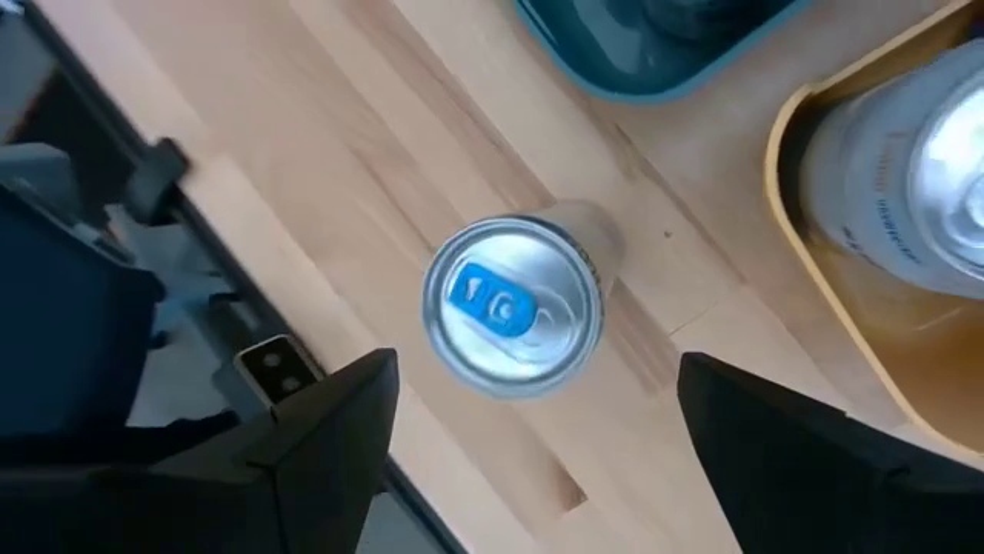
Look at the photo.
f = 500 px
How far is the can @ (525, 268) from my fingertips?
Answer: roughly 3.5 cm
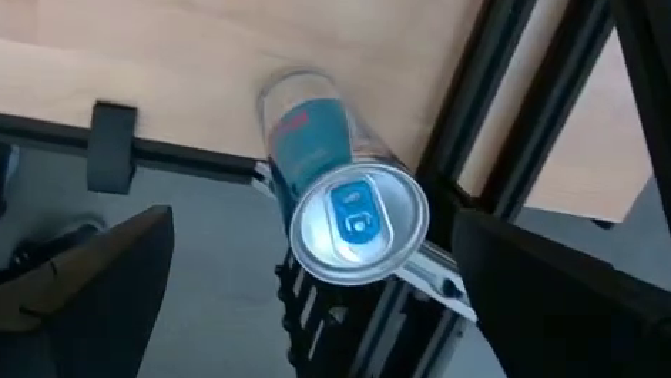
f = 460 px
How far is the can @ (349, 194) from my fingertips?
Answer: roughly 5.8 cm
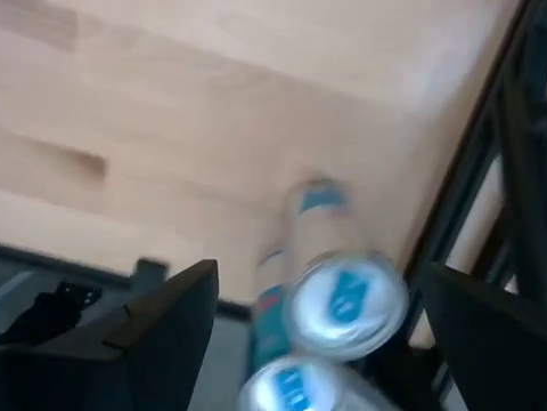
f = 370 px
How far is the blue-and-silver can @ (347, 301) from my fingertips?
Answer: roughly 6.3 cm
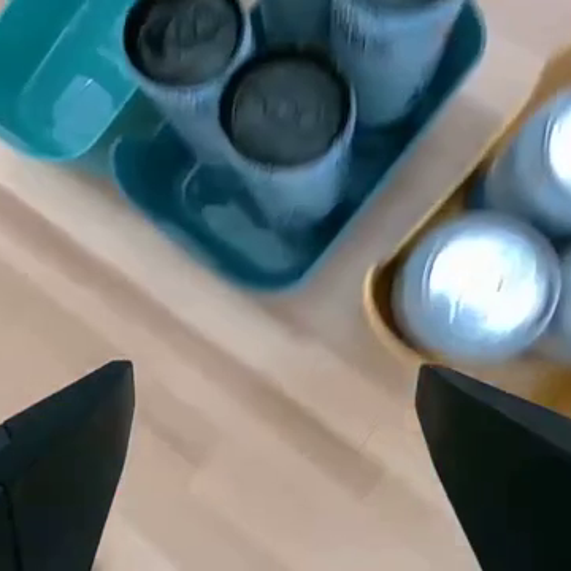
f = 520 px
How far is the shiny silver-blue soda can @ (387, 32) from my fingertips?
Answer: roughly 17.1 cm
